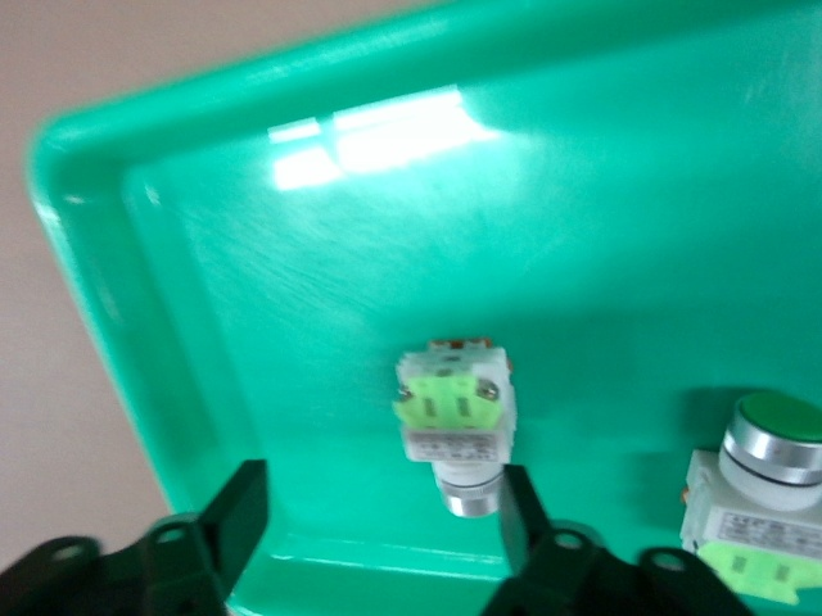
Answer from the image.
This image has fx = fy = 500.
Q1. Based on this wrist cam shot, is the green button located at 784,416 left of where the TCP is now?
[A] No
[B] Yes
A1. [A]

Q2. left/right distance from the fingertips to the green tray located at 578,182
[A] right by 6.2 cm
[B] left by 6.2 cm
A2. [A]

